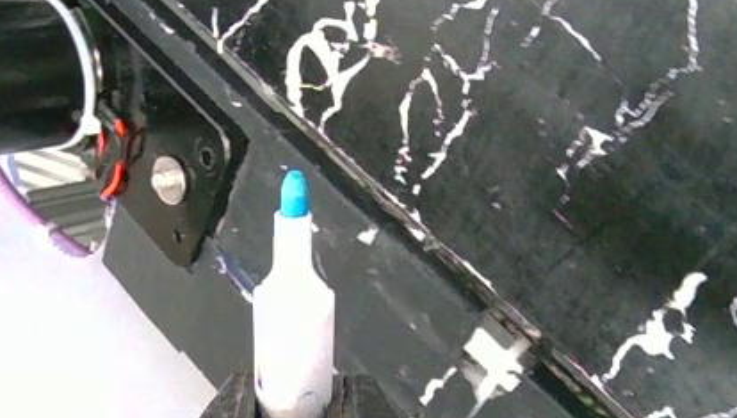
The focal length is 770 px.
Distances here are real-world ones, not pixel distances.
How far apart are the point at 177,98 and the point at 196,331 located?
100mm

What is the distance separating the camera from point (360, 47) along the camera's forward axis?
0.248 metres

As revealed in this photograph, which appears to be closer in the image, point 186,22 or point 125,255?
point 186,22

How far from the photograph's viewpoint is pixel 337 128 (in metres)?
0.259

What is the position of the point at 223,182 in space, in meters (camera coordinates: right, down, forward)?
(-0.055, -0.010, 0.295)

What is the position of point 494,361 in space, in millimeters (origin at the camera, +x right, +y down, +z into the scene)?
(39, 48, 240)

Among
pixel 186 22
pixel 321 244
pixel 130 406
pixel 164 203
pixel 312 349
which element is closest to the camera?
pixel 312 349

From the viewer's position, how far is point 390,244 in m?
0.257

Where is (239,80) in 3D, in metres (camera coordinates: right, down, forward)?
(-0.047, -0.046, 0.285)

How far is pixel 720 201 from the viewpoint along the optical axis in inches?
7.42

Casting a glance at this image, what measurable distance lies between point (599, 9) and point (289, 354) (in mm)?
126

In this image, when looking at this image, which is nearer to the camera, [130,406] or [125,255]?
[125,255]

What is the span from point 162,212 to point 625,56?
0.197 m

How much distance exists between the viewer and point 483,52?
222 millimetres

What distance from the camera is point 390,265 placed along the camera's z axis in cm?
25.9

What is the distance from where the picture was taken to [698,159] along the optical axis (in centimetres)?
19.0

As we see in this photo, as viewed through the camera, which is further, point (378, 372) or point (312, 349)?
point (378, 372)

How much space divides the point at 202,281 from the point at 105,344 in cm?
9.8

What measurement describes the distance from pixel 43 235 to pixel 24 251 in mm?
29

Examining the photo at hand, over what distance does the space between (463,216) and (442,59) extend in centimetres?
4.6

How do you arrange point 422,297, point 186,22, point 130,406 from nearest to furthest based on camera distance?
point 422,297 < point 186,22 < point 130,406

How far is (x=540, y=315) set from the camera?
22.4 cm

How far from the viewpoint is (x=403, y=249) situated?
0.834 ft
